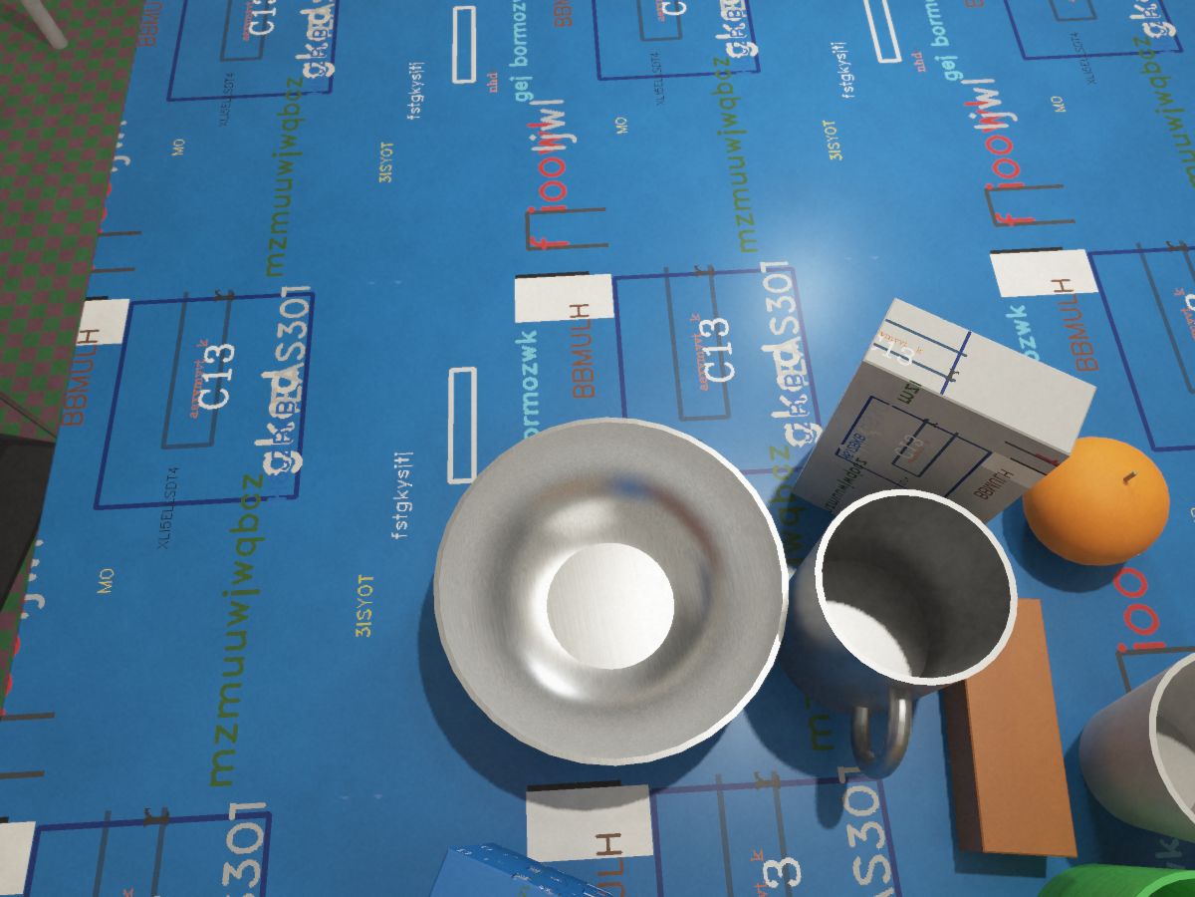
Which has the larger distance to the camera, the spot at (x=671, y=739) or the bowl seen at (x=610, y=591)?
Answer: bowl seen at (x=610, y=591)
Which has the larger distance to the camera, the mug seen at (x=896, y=612) or the box seen at (x=943, y=420)?
Answer: mug
Which has the larger distance to the camera, the block seen at (x=1010, y=750) or the spot at (x=463, y=394)?
Answer: spot at (x=463, y=394)
Which has the larger distance to the camera, the spot at (x=8, y=290) or the spot at (x=514, y=842)?
Answer: spot at (x=8, y=290)
Would you say the spot at (x=944, y=699) sits under 90 centimeters away from the camera? Return a boolean.
Answer: True
